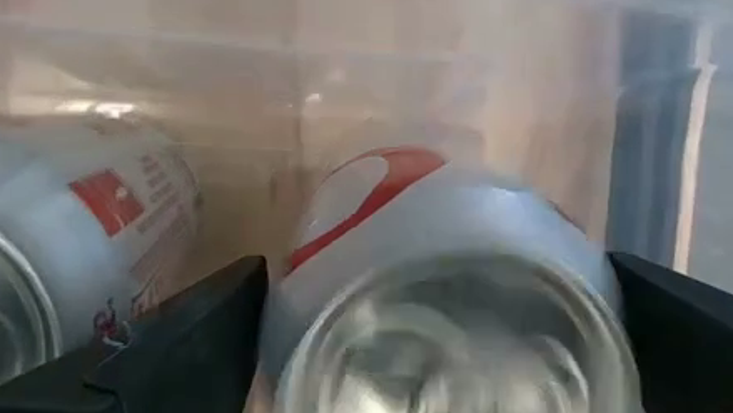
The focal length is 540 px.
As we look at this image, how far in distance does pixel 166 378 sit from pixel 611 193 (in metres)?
0.208

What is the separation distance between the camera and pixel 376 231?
0.088 metres

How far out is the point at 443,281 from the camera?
0.083 meters

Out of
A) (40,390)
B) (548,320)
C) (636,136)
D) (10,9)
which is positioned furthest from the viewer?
(636,136)

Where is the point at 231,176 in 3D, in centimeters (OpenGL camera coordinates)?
(-5.0, 1.1, -20.6)

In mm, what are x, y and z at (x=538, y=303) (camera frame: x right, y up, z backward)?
(27, -15, -84)

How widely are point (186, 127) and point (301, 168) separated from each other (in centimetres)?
4.4

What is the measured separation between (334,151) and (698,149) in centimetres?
16.2

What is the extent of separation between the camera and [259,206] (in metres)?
0.209

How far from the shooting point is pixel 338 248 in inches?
3.53

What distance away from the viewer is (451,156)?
0.217m

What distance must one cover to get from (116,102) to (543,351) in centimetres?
17.3

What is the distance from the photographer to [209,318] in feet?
0.270

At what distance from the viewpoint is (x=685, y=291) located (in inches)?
3.43

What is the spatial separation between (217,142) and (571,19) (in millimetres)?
149

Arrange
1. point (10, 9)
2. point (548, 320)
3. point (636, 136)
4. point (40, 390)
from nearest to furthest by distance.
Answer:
point (40, 390)
point (548, 320)
point (10, 9)
point (636, 136)

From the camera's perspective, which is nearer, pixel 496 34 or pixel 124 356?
pixel 124 356

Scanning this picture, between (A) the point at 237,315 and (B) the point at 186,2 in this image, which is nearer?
(A) the point at 237,315

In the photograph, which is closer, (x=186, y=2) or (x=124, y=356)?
(x=124, y=356)

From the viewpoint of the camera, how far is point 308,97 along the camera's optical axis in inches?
8.11

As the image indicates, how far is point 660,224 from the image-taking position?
235 mm

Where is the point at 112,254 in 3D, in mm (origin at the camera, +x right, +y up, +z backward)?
(-42, -8, -91)
